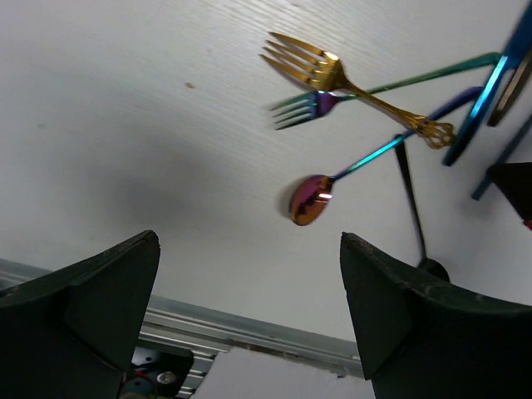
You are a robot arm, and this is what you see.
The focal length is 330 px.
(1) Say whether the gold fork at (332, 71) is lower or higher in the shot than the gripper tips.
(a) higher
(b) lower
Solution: a
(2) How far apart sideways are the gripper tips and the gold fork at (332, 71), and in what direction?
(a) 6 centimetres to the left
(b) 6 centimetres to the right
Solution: b
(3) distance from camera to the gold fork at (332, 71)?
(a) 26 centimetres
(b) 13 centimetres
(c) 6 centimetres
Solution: a
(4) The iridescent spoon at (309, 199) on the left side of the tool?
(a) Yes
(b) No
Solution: b
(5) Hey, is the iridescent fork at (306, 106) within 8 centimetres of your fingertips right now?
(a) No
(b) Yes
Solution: a
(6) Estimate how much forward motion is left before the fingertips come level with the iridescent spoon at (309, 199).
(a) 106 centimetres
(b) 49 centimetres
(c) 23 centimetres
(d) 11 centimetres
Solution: d
